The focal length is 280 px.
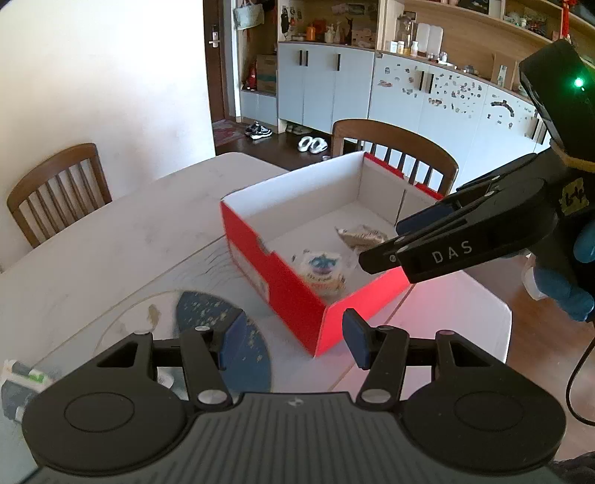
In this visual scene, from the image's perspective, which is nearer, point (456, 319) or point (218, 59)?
point (456, 319)

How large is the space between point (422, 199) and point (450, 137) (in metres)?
1.545

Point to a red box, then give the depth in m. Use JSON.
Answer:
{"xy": [282, 286], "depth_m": 0.290}

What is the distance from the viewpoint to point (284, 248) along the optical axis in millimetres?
427

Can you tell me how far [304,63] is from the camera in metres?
1.933

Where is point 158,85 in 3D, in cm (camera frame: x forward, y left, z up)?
(94.5, 57.8, 70.2)

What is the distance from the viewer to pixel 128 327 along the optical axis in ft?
1.056

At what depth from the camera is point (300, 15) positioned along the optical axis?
1.884m

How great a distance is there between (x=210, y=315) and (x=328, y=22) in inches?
100.60

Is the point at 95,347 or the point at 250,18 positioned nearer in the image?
the point at 95,347

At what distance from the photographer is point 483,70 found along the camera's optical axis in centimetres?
125.3

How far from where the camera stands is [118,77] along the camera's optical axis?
31.01 inches

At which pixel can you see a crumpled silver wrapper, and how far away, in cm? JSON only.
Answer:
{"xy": [359, 235], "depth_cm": 39.2}

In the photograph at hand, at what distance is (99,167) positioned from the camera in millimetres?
881

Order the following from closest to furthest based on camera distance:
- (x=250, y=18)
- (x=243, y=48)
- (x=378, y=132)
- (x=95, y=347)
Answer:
(x=95, y=347), (x=378, y=132), (x=250, y=18), (x=243, y=48)

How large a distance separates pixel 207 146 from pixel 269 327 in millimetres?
1233

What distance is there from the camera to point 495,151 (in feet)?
4.437

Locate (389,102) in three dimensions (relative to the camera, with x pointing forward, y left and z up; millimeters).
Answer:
(1690, -668, 1028)

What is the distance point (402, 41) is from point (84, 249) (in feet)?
7.173
